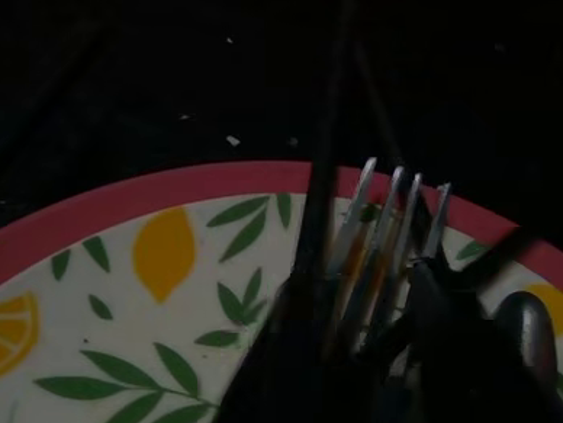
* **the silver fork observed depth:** 0.130 m.
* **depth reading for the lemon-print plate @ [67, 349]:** 0.119 m.
